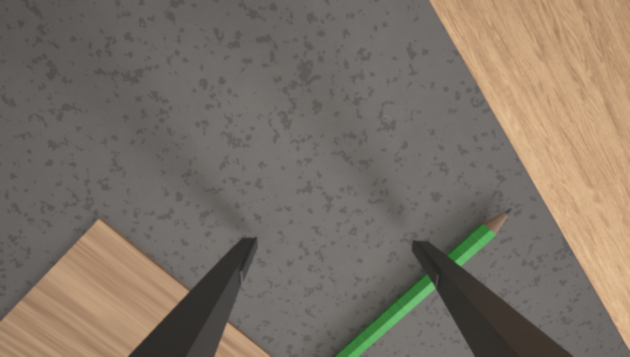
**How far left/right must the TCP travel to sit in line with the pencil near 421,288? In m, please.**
Approximately 0.045 m right.

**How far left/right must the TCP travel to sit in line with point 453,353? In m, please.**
Approximately 0.072 m right.

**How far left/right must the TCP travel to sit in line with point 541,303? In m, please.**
Approximately 0.117 m right.

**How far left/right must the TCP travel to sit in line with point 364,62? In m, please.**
Approximately 0.012 m right.

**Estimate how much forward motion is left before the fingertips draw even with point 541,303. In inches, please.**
I'd say 0.3 in.

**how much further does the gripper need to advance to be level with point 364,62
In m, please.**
About 0.006 m along the axis.

